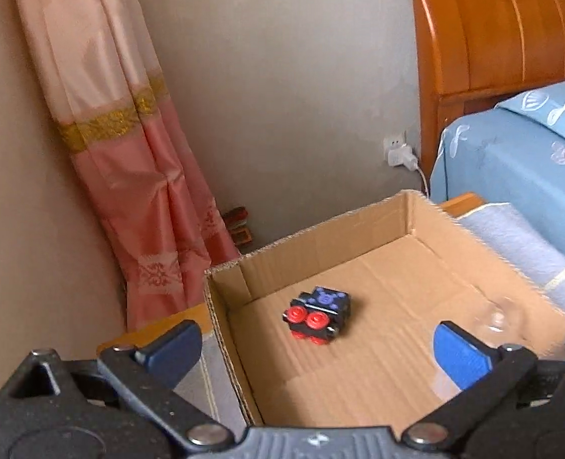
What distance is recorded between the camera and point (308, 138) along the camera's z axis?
1088 millimetres

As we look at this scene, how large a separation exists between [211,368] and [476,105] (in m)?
1.01

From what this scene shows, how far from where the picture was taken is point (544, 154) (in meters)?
0.73

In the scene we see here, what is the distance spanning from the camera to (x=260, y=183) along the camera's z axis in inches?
43.91

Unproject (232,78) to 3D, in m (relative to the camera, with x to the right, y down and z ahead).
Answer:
(-0.140, -0.400, 0.931)

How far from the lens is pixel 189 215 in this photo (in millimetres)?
745

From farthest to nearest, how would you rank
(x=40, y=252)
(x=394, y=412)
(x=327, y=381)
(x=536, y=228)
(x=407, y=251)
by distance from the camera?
(x=536, y=228) → (x=40, y=252) → (x=407, y=251) → (x=327, y=381) → (x=394, y=412)

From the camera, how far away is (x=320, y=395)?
0.969ft

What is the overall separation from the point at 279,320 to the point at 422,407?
0.552ft

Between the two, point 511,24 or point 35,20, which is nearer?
point 35,20

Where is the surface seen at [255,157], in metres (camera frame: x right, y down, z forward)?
(-0.079, -0.208, 1.069)

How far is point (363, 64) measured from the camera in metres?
1.01

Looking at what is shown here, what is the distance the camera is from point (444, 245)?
37.7 cm

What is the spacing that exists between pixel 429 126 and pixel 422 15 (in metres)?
0.33

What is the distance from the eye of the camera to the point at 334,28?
0.93 meters

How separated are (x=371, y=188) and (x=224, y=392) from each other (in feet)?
3.35

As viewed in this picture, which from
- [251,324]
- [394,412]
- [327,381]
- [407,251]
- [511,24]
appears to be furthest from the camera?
[511,24]

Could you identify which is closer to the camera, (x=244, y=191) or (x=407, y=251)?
(x=407, y=251)

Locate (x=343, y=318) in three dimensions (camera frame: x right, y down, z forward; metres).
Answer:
(0.057, 0.084, 0.343)

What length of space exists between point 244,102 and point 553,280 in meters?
0.86

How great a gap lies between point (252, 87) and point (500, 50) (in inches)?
29.14

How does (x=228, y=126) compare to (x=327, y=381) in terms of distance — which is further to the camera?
(x=228, y=126)

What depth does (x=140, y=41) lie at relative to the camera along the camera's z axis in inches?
23.31
